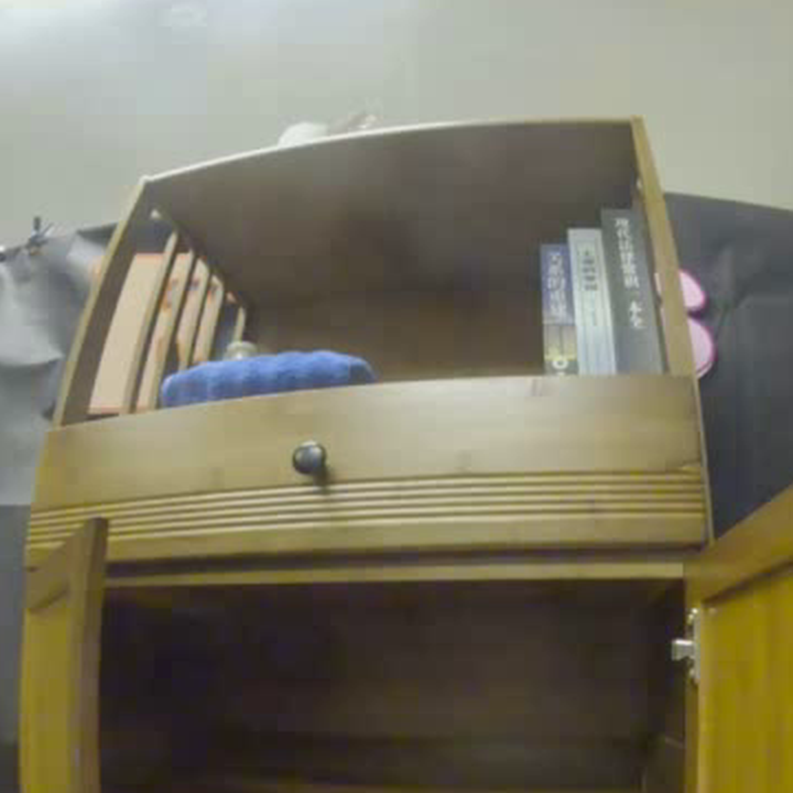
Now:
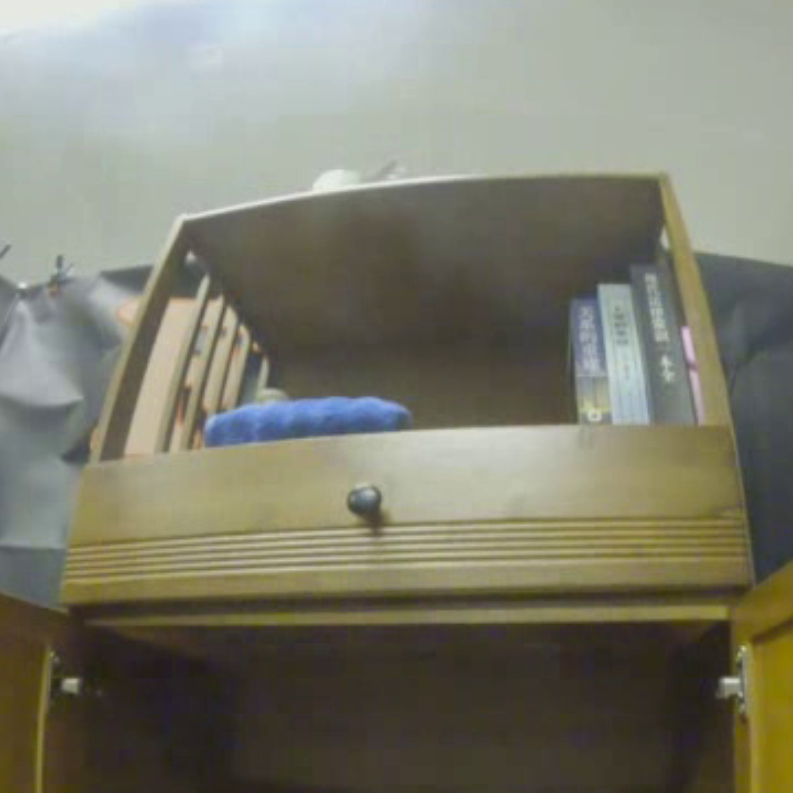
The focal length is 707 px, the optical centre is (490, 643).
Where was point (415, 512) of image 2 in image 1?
[364, 468]
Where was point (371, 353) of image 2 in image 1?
[345, 301]
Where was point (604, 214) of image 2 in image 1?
[575, 160]
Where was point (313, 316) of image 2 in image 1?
[285, 266]
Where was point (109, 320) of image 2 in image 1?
[85, 278]
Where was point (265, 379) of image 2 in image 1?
[240, 330]
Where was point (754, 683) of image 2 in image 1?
[704, 647]
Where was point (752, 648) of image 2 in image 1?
[703, 610]
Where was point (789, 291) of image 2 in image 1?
[783, 235]
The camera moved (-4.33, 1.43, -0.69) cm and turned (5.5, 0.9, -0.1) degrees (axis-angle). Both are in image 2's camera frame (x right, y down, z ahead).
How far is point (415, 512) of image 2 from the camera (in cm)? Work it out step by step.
In image 1: (364, 468)
Lens distortion: too large to triangulate
Estimated depth ≈ 50.8 cm
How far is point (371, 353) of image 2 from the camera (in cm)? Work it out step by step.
In image 1: (345, 301)
Lens distortion: too large to triangulate
Estimated depth ≈ 96.5 cm
